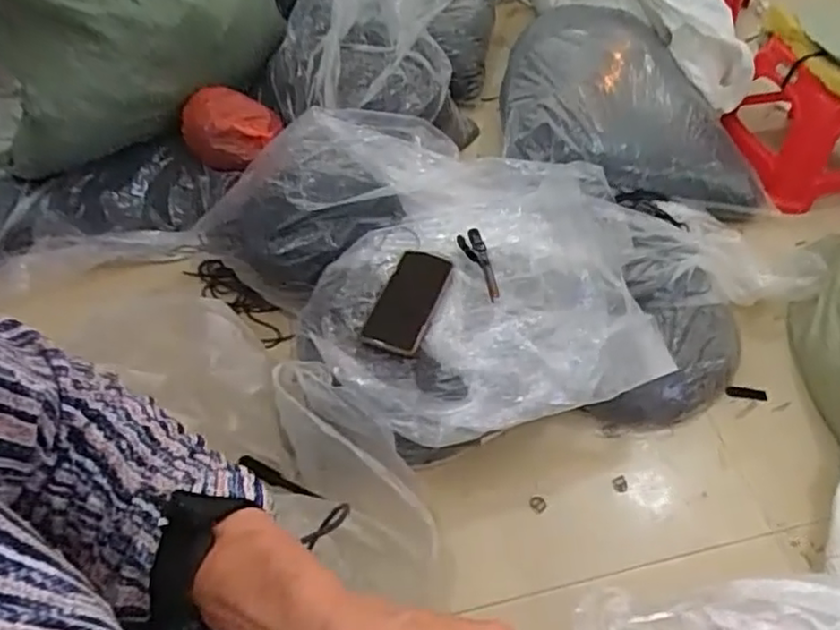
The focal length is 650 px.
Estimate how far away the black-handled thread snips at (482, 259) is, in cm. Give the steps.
Edges: (466, 234), (498, 298)
Real size ≈ 10.1 cm
Size in pixels = √((498 - 466)² + (298 - 234)²) = 72 px
Depth = focal length · real size / size in pixels = 650 · 10.1 / 72 = 91.2 cm
